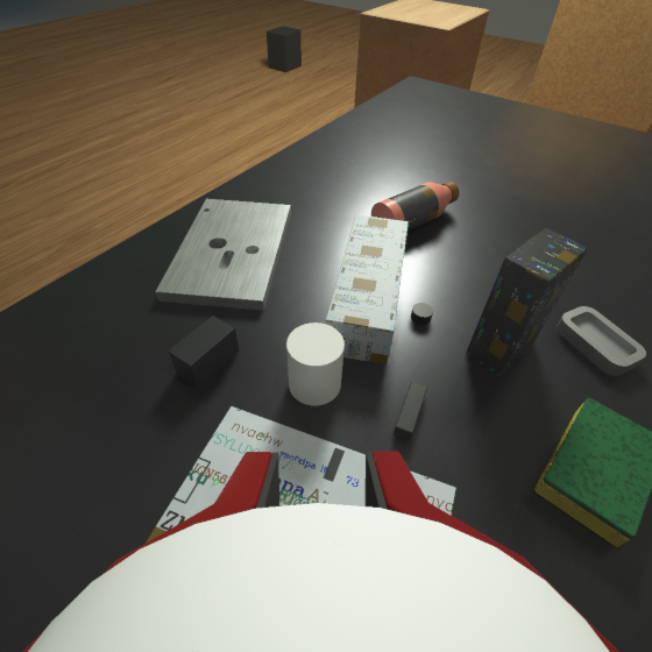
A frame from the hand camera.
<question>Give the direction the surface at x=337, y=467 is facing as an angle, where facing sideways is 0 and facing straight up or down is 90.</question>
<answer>90°</answer>
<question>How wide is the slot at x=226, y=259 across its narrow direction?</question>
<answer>1.3 cm</answer>
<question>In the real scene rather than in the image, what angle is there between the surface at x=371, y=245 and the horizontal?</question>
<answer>0°</answer>
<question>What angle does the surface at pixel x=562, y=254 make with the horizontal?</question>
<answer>0°</answer>
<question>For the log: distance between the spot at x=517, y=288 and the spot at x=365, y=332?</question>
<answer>14.0 cm</answer>
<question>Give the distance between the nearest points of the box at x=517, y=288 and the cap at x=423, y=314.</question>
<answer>5.3 cm</answer>
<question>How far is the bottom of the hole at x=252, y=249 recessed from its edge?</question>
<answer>0.6 cm</answer>
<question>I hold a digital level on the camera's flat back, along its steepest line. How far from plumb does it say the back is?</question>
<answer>47°</answer>
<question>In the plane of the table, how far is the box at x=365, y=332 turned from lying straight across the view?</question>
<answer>78°</answer>
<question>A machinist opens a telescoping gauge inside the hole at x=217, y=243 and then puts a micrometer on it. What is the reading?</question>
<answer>2.3 cm</answer>
